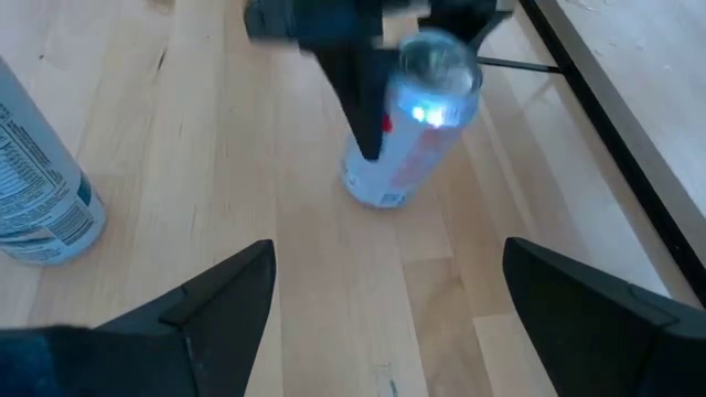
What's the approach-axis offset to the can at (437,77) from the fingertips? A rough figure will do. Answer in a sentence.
The gripper's remaining advance to be level with the can at (437,77) is 12 cm.

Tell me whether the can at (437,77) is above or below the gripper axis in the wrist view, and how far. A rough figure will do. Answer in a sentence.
In the wrist camera image, the vertical offset of the can at (437,77) from the gripper's pointing line is 5 cm up.

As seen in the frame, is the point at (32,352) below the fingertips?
Yes.

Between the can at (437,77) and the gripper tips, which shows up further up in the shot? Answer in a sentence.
In the shot, the can at (437,77) appears further up.

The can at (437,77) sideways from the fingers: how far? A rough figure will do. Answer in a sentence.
The left/right gap between the gripper fingers and the can at (437,77) measures 4 cm to the right.

